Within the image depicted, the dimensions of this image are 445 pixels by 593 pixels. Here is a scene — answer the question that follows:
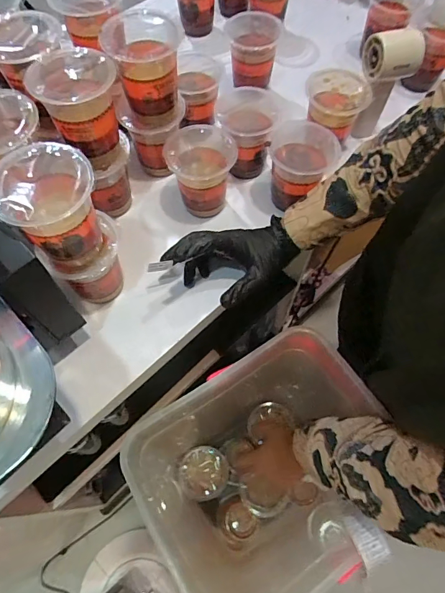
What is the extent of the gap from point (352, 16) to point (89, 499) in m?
1.25

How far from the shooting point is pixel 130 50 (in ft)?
1.42

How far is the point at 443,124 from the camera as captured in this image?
1.280ft

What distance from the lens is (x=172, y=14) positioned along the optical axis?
0.80 metres

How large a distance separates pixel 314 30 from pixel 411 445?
2.472ft

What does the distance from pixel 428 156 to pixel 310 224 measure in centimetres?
13.9

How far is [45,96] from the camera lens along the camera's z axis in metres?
0.39

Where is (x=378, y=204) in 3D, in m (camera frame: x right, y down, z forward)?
(0.179, -0.106, 0.457)

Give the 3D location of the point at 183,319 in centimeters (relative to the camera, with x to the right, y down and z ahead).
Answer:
(-5.0, 2.9, 51.3)

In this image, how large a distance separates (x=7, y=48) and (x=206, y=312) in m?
0.37

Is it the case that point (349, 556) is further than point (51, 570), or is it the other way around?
point (51, 570)

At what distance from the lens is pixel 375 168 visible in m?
0.43

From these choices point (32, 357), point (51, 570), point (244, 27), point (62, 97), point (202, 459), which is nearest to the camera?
point (32, 357)

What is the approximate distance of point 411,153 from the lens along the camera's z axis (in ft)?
1.34

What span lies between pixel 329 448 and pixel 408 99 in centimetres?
59.6

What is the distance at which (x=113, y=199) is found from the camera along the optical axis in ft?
1.78

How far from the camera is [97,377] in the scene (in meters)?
0.47

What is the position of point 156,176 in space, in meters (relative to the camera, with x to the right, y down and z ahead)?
(-0.100, -0.182, 0.605)

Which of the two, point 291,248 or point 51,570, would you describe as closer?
point 291,248

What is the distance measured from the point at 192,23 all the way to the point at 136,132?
36.0cm

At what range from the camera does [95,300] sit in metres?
0.52

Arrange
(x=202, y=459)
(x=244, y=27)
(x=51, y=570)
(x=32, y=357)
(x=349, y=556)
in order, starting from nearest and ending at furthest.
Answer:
1. (x=32, y=357)
2. (x=349, y=556)
3. (x=244, y=27)
4. (x=202, y=459)
5. (x=51, y=570)
